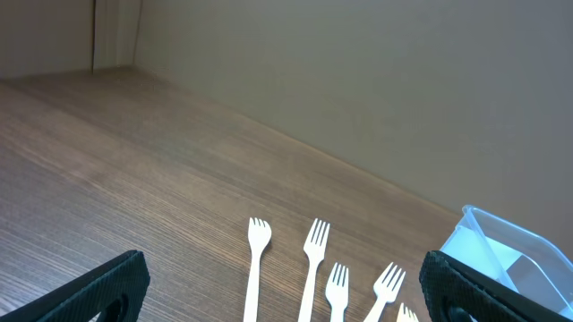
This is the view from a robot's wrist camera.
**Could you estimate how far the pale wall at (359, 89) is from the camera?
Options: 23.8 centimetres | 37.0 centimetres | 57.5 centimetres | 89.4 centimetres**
57.5 centimetres

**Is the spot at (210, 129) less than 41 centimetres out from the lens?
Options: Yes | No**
No

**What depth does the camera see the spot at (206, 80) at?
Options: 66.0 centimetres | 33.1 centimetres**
66.0 centimetres

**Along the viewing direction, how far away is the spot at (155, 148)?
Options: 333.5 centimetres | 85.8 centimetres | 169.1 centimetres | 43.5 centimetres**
43.5 centimetres

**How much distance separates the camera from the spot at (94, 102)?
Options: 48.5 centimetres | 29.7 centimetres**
48.5 centimetres

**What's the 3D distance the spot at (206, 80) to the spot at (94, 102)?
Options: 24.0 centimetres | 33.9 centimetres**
24.0 centimetres

